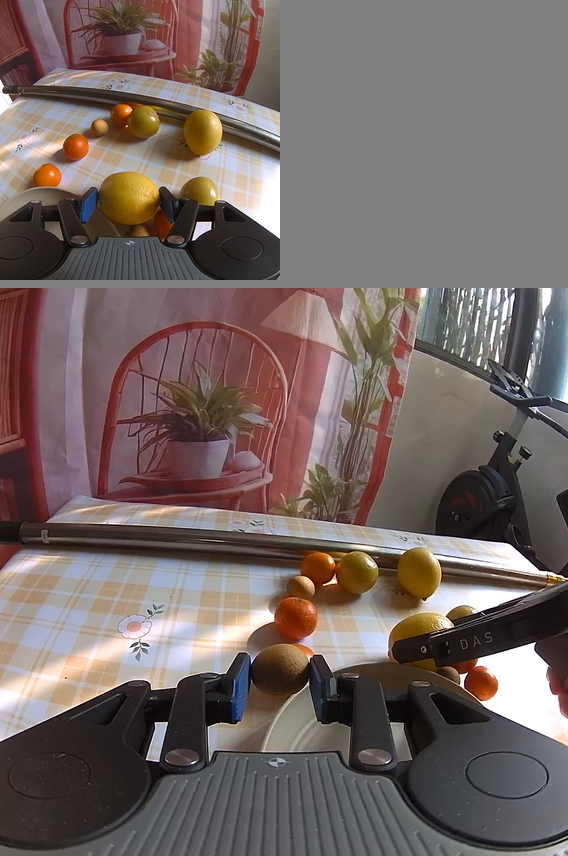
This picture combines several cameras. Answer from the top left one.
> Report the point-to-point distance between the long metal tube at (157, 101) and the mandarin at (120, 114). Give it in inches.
It's about 2.6 inches.
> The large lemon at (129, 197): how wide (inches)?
Close to 1.9 inches.
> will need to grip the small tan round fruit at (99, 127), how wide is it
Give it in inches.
1.0 inches, roughly.
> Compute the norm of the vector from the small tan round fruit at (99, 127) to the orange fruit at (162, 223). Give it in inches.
approx 6.4 inches
